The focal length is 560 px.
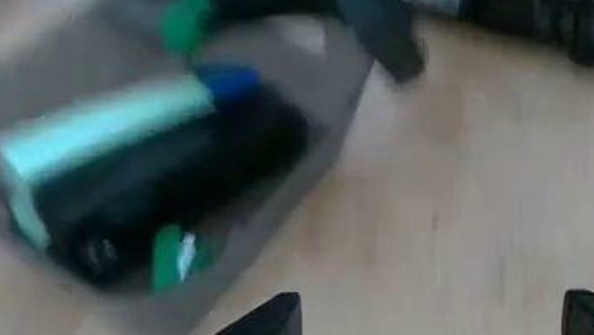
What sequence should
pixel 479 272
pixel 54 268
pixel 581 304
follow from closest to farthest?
pixel 581 304 < pixel 54 268 < pixel 479 272

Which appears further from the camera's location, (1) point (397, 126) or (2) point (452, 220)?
(1) point (397, 126)

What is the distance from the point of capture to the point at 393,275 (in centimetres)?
31.4

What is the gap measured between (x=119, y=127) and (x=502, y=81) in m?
0.274

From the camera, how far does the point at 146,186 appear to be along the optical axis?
0.275 m

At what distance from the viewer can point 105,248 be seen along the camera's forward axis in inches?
11.07

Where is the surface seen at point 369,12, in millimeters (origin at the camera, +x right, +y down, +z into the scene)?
(30, -61, 224)

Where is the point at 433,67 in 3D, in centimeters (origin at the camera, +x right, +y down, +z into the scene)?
(10.3, -7.5, 41.6)

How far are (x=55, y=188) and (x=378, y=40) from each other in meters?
0.159

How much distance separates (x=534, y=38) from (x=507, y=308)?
0.239 m

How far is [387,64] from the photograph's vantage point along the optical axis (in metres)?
0.243

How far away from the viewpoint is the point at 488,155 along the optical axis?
369 mm

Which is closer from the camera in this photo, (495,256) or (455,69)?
(495,256)

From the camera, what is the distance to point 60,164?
27.6 cm

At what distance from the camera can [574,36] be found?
1.399ft

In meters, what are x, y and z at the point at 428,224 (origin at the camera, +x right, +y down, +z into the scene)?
(0.081, 0.035, 0.334)

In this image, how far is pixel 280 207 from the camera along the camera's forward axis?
1.035 feet

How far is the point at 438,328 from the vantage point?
295 mm

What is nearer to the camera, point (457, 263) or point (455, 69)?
point (457, 263)

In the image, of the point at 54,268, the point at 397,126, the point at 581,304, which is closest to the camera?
the point at 581,304

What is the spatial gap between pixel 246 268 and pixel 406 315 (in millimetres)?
92

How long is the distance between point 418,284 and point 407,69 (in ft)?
0.420
